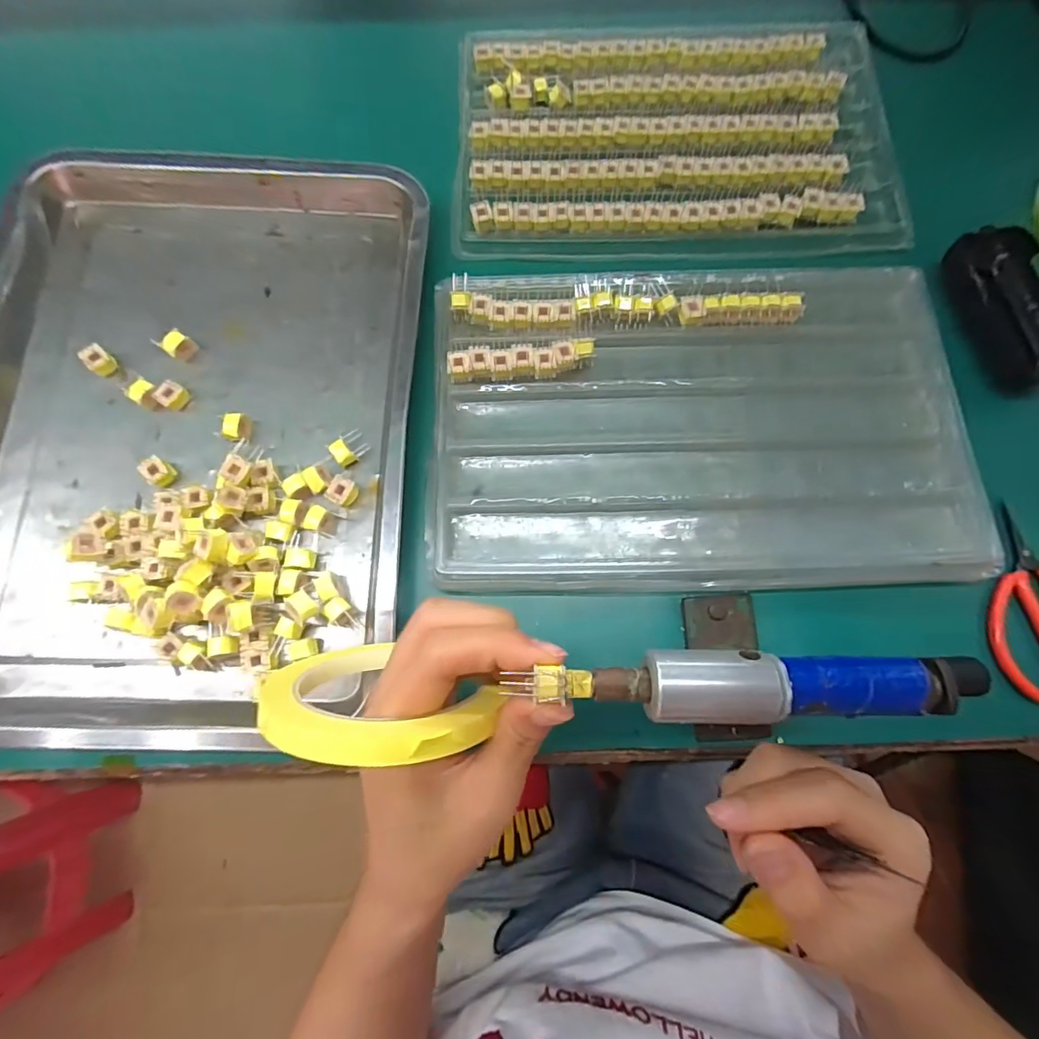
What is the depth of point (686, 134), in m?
0.356
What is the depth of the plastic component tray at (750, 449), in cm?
30.9
